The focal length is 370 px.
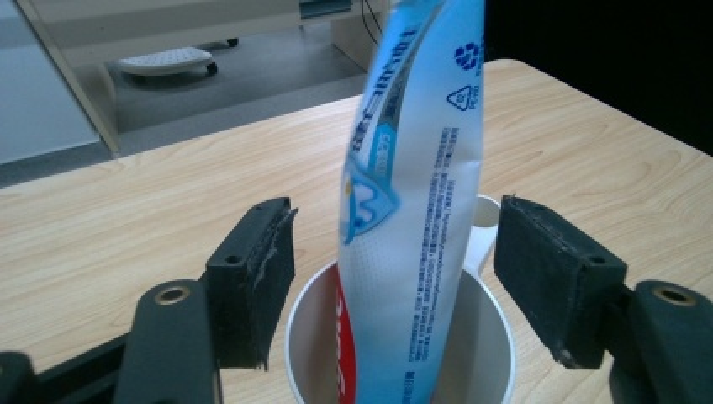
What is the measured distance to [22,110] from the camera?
3.701 feet

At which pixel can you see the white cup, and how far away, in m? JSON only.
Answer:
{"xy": [486, 354], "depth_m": 0.134}

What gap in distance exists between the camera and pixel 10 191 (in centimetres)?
31.8

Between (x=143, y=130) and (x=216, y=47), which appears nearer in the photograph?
(x=143, y=130)

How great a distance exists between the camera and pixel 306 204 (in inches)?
11.99

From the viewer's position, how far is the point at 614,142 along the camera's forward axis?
364mm

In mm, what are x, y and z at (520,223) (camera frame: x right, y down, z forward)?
(41, 5, 92)

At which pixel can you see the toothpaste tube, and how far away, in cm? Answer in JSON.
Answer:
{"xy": [411, 194], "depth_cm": 10.0}

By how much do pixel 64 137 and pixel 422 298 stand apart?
1533 mm

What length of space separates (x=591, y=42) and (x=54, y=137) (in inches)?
72.58

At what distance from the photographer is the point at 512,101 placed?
423mm

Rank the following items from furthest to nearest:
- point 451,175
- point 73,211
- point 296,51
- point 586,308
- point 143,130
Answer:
point 296,51 > point 143,130 > point 73,211 > point 451,175 > point 586,308

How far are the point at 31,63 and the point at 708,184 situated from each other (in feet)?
5.00

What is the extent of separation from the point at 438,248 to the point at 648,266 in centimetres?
23.8

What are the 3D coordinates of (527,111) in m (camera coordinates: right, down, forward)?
(0.191, -0.101, 0.407)

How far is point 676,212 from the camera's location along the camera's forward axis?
0.958 feet

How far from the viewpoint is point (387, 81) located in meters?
0.09

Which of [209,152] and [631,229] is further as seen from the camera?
[209,152]

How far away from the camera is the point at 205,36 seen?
127.7 cm
